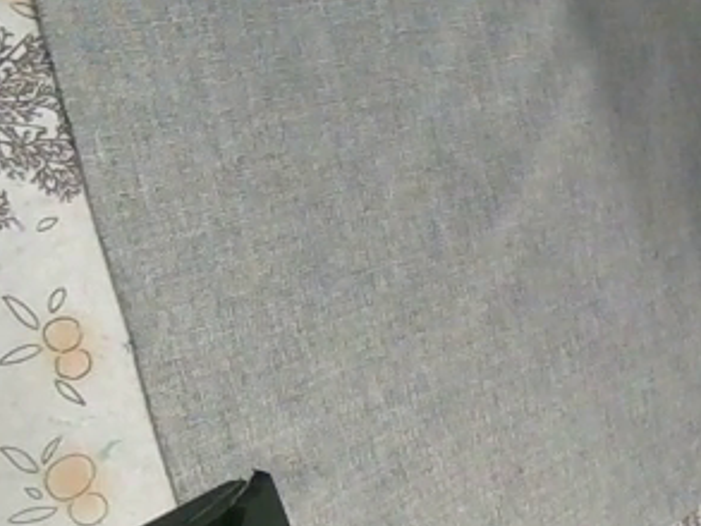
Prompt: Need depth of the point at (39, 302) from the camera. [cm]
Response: 28.4 centimetres.

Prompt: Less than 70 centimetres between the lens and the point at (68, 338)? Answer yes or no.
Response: yes

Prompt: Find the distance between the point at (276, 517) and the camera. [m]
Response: Estimated at 0.153 metres.

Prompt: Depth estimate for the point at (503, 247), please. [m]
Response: The camera is 0.370 metres from the point at (503, 247).

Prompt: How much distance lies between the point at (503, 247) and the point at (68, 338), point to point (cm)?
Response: Close to 15.3 centimetres.

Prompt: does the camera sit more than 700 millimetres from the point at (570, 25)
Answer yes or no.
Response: no

